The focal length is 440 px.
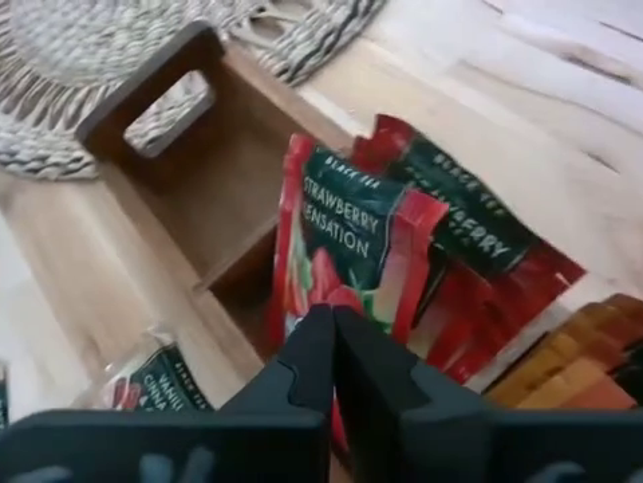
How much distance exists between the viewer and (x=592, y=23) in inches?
7.91

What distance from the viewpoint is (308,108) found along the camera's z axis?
158 mm

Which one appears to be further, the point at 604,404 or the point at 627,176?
the point at 627,176

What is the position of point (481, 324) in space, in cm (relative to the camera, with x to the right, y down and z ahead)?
(3.7, 1.9, 10.4)

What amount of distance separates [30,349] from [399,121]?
20.7 cm

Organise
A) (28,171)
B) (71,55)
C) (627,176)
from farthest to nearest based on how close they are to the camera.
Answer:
1. (71,55)
2. (28,171)
3. (627,176)

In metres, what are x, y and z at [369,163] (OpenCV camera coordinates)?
(0.013, -0.022, 0.125)

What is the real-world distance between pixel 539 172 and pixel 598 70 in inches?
2.12

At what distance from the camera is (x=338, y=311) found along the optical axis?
0.102m

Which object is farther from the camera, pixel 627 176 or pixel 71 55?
pixel 71 55

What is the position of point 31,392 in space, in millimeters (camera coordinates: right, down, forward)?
(-140, 73, 197)

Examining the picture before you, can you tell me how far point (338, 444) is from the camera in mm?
114

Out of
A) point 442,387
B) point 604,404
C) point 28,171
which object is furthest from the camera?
point 28,171

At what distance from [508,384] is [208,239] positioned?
0.455 ft

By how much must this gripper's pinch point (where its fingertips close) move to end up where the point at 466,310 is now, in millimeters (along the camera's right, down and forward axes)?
(32, -3, -5)

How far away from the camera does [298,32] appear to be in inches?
9.20

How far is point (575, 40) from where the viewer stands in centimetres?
20.0

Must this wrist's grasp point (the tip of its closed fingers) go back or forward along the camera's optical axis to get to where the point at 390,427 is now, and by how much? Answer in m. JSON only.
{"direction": "back", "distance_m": 0.047}

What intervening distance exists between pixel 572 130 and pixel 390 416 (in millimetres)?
169

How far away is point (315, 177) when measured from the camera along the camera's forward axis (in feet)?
0.378

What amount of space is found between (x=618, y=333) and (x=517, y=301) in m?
0.019

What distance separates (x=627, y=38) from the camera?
7.65 inches

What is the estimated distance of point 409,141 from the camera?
121 mm

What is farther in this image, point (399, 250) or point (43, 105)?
point (43, 105)

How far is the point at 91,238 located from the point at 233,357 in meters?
0.136

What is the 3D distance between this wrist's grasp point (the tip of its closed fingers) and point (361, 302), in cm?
0.8

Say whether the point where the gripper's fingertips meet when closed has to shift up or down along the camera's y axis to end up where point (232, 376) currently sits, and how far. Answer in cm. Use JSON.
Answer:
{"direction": "down", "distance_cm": 3.7}
